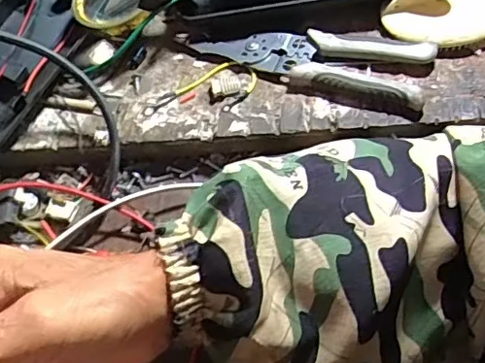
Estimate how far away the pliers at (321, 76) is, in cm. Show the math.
Edges: (187, 45), (422, 94)
Physical size parallel to the image plane ≈ 18.8 cm
Size in the image = √((422 - 187)² + (94 - 45)²) = 240 px
Focal length ≈ 560 px
Depth = focal length · physical size / size in the image = 560 · 18.8 / 240 = 43.9 cm
